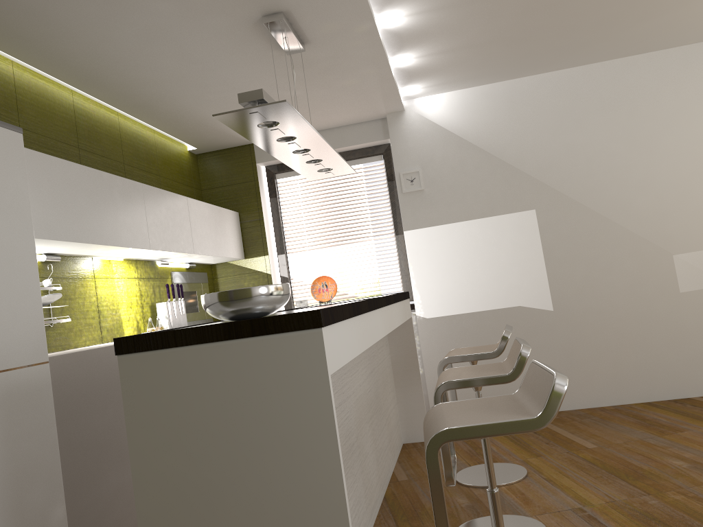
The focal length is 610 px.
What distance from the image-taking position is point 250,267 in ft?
18.2

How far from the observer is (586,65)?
4.96m

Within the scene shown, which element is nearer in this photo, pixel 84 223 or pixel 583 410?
pixel 84 223

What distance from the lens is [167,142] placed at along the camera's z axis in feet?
16.7

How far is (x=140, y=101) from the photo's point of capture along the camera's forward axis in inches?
163

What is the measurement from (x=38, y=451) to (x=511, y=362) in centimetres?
201

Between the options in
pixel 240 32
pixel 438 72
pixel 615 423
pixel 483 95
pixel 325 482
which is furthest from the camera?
pixel 483 95

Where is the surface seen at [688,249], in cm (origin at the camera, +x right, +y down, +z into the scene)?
(265, -11, 478)

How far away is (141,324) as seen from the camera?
4.25 meters

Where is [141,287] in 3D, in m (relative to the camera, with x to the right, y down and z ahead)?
(-1.49, 0.17, 4.34)

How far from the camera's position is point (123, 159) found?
435 centimetres

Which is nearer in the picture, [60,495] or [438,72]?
[60,495]

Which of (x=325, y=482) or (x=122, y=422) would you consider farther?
(x=122, y=422)

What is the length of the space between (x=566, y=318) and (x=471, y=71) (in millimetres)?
2110

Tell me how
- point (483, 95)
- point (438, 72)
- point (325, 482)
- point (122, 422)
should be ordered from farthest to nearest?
point (483, 95)
point (438, 72)
point (122, 422)
point (325, 482)

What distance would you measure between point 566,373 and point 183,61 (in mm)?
3684

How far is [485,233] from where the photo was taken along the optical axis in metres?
5.07

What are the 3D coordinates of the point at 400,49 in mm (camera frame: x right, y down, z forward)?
(330, -1439, 4097)

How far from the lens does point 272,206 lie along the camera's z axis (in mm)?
5682

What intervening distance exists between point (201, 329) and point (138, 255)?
8.12 feet

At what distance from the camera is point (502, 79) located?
502cm

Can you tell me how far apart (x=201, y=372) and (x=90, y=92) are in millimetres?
2751

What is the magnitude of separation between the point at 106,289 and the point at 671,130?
4385 mm
